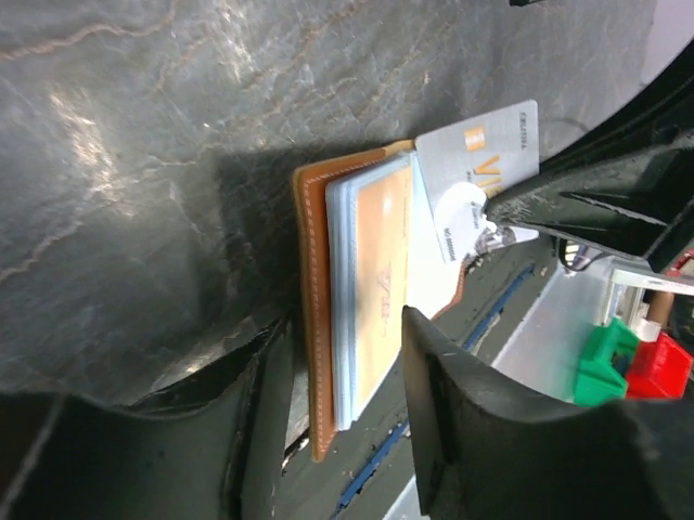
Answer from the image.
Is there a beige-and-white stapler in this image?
no
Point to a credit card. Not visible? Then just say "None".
(488, 146)
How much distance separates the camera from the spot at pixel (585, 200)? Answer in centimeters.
The spot at pixel (585, 200) sits about 20.4 cm away.
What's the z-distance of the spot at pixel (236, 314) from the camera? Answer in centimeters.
It's roughly 14.2 cm from the lens.
